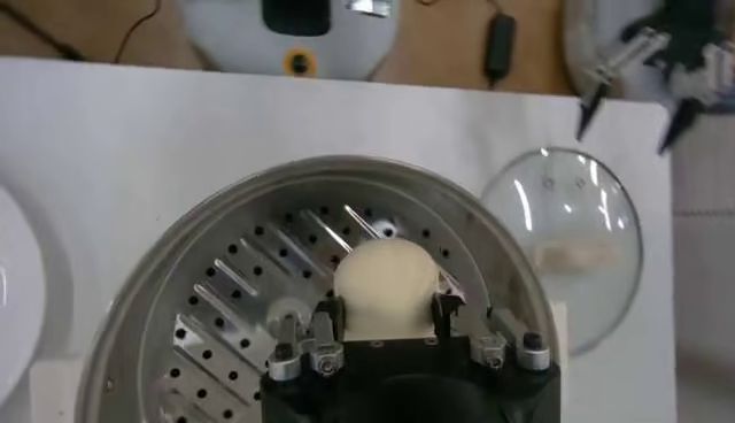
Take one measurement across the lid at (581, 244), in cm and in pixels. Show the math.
Real size ≈ 26.1 cm
Endpoints: (528, 153), (623, 315)
Size in pixels = √((623 - 528)² + (315 - 153)²) = 188 px
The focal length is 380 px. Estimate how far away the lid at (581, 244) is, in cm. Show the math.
Distance = focal length · real size / size in pixels = 380 · 26.1 / 188 = 52.8 cm
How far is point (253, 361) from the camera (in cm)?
28.2
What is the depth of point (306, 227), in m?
0.29
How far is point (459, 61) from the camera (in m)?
1.32
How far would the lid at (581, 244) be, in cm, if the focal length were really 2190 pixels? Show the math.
Distance = focal length · real size / size in pixels = 2190 · 26.1 / 188 = 304.0 cm
